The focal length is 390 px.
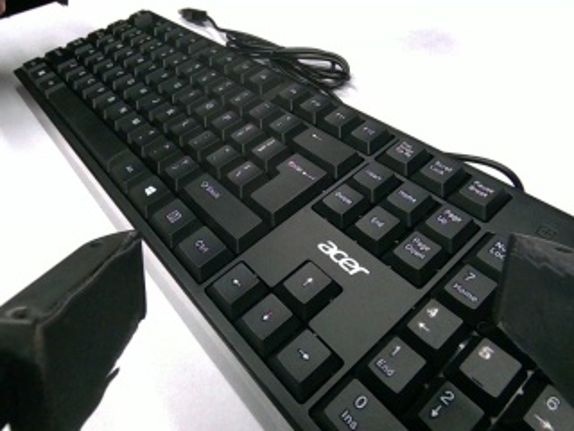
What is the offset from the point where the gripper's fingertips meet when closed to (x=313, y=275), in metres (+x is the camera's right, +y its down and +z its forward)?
(0.003, 0.016, 0.034)

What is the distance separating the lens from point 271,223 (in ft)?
0.550

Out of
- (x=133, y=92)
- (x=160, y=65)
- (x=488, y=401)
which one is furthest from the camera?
(x=160, y=65)

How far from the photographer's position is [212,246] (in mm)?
160

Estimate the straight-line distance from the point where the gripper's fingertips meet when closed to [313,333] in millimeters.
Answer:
40

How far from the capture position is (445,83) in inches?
10.01

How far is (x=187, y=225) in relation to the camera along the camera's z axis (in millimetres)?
170

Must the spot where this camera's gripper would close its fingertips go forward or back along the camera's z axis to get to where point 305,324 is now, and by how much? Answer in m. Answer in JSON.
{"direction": "forward", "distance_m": 0.024}

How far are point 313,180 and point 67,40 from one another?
34.0cm

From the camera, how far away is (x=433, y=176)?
167 mm

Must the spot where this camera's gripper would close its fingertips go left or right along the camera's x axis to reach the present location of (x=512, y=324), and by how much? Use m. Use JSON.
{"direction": "right", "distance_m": 0.043}

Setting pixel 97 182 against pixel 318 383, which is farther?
pixel 97 182

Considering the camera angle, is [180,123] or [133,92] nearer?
[180,123]

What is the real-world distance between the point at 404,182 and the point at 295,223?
51mm

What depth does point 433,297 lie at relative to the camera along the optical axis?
0.136 metres

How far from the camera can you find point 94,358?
0.068 meters

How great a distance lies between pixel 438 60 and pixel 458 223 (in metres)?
0.173

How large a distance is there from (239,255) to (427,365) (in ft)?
0.262

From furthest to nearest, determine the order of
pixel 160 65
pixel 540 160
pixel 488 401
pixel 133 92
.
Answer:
pixel 160 65 → pixel 133 92 → pixel 540 160 → pixel 488 401

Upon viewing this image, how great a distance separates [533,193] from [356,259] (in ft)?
0.324

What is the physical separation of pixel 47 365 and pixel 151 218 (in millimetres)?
126

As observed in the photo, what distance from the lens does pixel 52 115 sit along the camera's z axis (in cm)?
25.8

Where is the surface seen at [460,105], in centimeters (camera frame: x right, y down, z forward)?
(10.4, -6.7, 23.7)

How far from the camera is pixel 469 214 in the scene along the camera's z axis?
0.157m

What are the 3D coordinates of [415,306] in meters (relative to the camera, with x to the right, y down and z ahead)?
(0.044, 0.031, 0.135)

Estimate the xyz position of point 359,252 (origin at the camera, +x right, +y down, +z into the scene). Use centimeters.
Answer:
(2.8, 1.4, 15.2)

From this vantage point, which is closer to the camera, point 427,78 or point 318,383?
point 318,383
